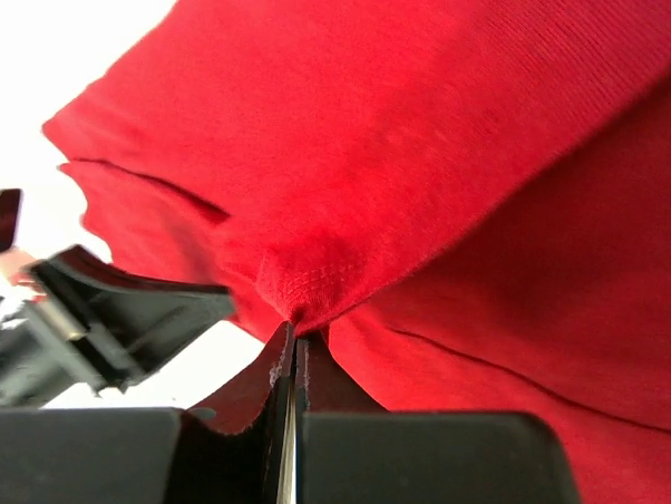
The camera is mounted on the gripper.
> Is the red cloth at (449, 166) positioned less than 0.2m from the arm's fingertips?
Yep
